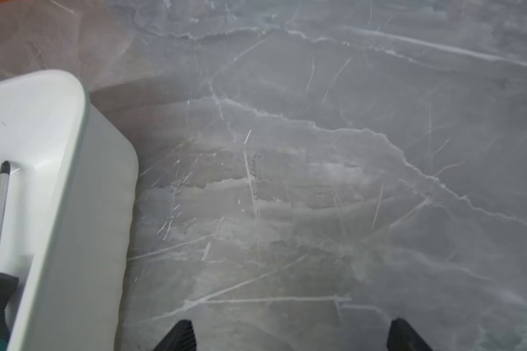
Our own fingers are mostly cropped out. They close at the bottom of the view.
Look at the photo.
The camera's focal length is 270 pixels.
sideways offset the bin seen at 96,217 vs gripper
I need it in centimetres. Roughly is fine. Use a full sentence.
Laterally, the bin seen at 96,217 lies away from the gripper tips by 12 cm to the left.

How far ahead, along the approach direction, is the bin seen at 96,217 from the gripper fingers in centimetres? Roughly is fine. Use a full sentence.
Only counting the approach direction, the bin seen at 96,217 is forward of the fingertip plane by 7 cm.

